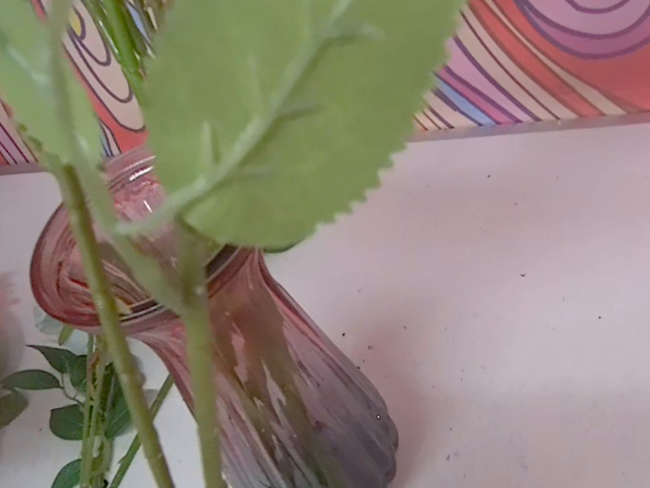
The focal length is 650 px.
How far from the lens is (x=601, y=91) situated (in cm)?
57.7

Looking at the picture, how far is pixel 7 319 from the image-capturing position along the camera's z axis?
2.147ft

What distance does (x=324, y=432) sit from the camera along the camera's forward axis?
0.345 m

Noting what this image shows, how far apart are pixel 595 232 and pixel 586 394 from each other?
0.455ft

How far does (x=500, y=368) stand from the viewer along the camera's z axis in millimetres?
426

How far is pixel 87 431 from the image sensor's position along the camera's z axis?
1.664ft

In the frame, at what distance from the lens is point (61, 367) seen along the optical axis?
567 millimetres

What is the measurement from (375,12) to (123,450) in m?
0.481

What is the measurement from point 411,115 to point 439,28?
0.010 m

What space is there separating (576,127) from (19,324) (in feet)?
1.756

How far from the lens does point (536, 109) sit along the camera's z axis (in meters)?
0.609

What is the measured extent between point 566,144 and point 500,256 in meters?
0.131

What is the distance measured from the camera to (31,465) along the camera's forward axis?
522 millimetres

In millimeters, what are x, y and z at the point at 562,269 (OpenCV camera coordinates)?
(178, 17, 464)

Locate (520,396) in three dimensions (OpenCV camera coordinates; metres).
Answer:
(0.130, 0.094, 0.405)

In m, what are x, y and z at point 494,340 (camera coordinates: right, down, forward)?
(0.121, 0.064, 0.443)

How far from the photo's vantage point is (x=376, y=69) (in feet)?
0.268

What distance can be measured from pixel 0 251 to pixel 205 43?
72.3 centimetres
